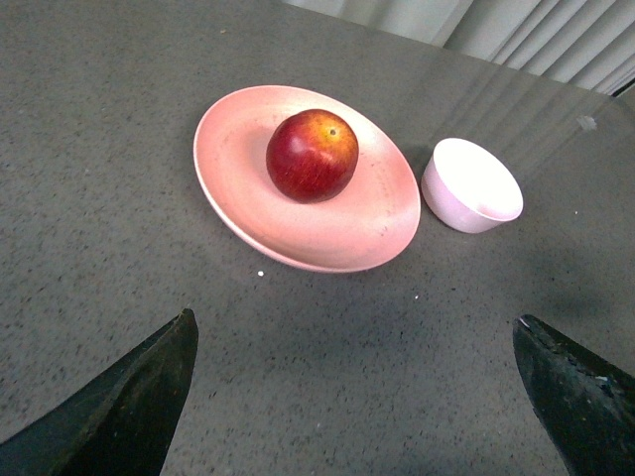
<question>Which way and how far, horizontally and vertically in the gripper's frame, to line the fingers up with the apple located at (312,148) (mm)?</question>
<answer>12 mm left, 24 mm down</answer>
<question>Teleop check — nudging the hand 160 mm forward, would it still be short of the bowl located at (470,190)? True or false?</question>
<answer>true</answer>
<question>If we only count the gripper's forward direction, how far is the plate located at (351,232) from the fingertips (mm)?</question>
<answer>248 mm</answer>
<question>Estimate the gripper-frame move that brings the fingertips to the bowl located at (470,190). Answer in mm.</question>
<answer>179 mm right, 115 mm down, 370 mm forward</answer>
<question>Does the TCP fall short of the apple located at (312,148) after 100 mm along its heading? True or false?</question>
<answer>true</answer>
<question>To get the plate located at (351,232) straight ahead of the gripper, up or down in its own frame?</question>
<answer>down</answer>
